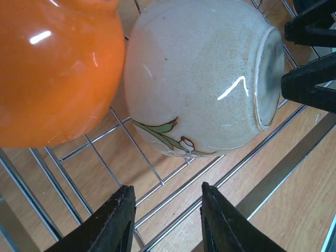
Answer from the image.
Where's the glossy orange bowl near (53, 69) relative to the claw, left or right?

Left.

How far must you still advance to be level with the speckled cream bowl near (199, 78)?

1.1 in.

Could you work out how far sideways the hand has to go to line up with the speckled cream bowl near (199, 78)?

Right: 0.6 in.

